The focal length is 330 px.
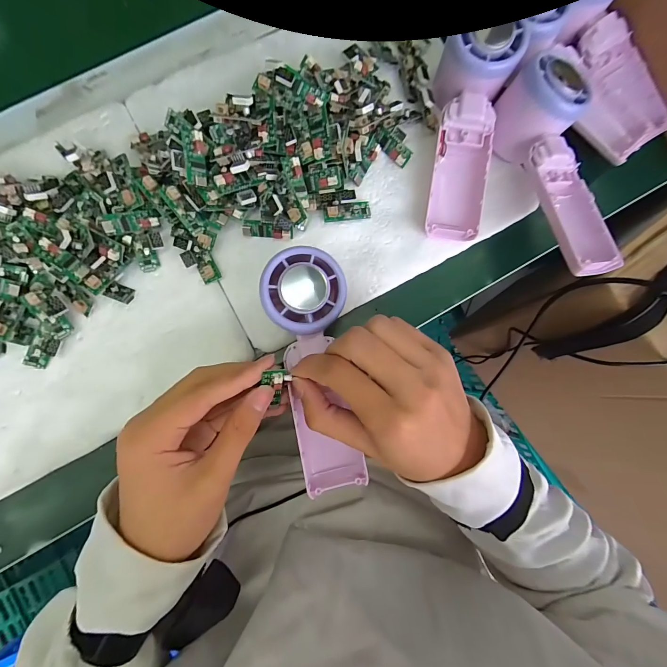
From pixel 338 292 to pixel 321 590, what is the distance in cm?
20.3

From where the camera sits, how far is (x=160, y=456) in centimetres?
18.9

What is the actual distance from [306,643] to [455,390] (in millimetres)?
174

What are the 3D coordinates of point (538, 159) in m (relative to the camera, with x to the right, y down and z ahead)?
(0.152, -0.129, 0.246)

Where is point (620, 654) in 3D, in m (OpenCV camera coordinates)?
(0.180, 0.202, 0.208)

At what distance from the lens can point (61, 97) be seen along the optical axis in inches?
11.37

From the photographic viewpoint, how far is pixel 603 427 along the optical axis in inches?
16.70

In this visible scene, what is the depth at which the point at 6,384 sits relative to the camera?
250mm

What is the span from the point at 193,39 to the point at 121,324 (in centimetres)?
26.1

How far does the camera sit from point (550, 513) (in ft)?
0.81

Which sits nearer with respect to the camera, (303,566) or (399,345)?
(399,345)

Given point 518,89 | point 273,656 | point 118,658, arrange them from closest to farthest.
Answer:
1. point 273,656
2. point 118,658
3. point 518,89

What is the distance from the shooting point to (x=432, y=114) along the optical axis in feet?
0.90

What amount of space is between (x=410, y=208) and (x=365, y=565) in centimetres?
28.9

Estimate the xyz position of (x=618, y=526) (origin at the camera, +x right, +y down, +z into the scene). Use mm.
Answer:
(403, 273, 469)

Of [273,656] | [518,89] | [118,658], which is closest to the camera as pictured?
[273,656]

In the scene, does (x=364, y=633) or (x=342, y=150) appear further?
(x=342, y=150)

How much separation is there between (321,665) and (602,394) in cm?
40.6

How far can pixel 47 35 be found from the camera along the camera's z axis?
1.975ft

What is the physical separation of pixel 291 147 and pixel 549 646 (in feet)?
1.21

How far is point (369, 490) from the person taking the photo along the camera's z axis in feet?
1.03

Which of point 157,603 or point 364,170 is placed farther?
point 364,170

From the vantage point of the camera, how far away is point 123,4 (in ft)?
2.07
